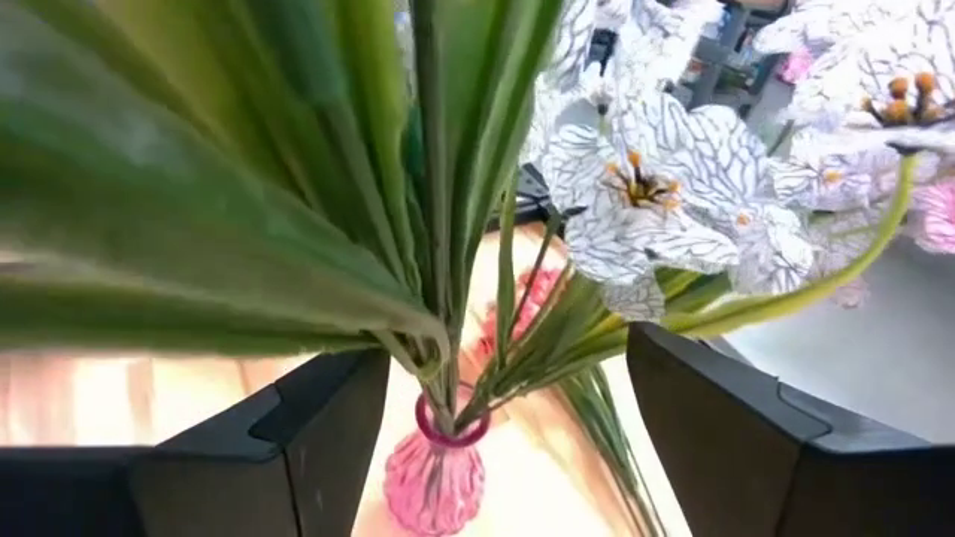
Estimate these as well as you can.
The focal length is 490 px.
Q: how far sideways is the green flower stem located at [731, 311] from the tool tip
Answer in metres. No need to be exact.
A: Right 0.06 metres.
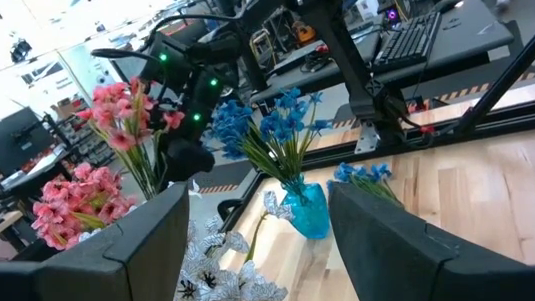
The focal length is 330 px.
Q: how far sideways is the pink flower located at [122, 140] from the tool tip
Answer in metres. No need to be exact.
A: Left 0.15 metres.
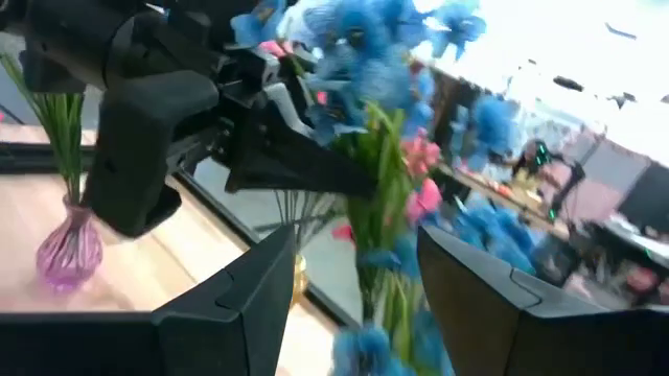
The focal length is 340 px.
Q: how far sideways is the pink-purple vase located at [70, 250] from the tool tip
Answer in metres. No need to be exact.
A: Left 0.30 metres.
